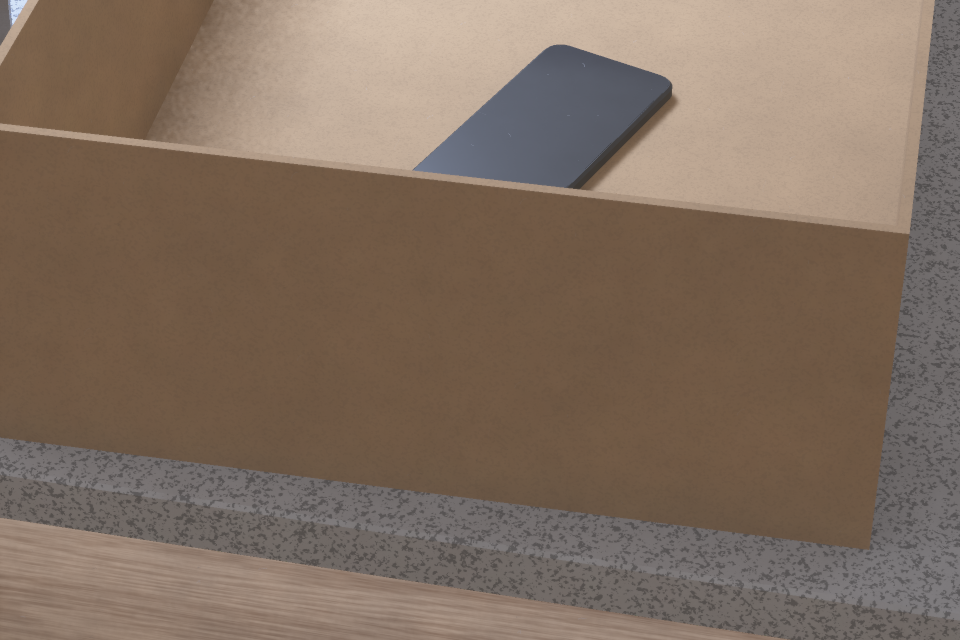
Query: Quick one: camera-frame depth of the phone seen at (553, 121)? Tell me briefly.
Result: The depth is 1.50 metres.
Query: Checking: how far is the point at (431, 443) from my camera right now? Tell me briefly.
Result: That's 1.26 metres.
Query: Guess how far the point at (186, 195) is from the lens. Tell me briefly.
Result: That's 1.21 metres.
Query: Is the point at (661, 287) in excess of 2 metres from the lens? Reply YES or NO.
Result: NO
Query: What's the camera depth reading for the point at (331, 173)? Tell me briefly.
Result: Looks like 1.19 metres.
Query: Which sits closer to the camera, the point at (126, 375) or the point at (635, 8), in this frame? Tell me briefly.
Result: It's the point at (126, 375).
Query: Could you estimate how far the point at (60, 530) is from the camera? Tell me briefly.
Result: Somewhere near 2.37 metres.
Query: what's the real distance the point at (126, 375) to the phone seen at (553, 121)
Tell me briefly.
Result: About 0.33 metres.
